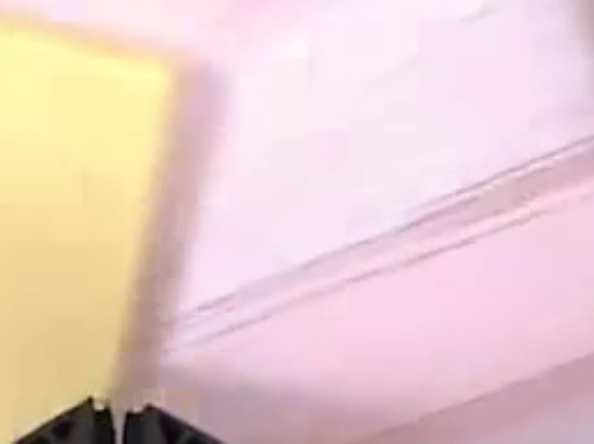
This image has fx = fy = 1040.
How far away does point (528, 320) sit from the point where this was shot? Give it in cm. ~13.4 cm
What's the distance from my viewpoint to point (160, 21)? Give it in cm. ~11.5 cm
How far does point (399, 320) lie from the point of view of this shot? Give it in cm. ~13.3 cm
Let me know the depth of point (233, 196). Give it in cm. ~12.5 cm
